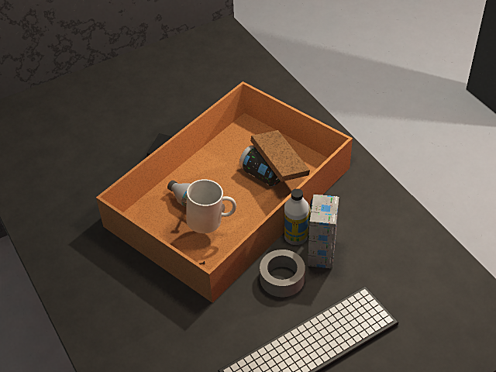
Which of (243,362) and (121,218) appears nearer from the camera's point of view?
(243,362)

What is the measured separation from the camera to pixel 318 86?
3.471 m

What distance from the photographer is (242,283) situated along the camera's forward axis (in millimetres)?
2021

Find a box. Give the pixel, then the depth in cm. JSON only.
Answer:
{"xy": [280, 156], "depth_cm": 218.3}

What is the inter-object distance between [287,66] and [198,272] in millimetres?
1831

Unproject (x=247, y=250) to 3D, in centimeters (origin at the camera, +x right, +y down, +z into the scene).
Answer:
(-0.1, 16.4, 200.2)

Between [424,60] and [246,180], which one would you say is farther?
[424,60]

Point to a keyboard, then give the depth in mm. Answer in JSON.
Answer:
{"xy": [321, 337], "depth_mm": 1886}

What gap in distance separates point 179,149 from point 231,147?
0.172 meters

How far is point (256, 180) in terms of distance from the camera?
2.261 meters

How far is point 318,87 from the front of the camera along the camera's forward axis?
136.35 inches

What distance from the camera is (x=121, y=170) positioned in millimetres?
2308

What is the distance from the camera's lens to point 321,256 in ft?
6.610

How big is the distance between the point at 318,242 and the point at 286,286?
0.446ft

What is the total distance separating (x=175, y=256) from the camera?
1962mm

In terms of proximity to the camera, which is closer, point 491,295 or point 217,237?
point 491,295

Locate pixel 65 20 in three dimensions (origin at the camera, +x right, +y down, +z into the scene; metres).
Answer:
(-0.574, -0.520, 2.481)

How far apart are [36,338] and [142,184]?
786mm

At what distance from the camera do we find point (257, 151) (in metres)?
2.225
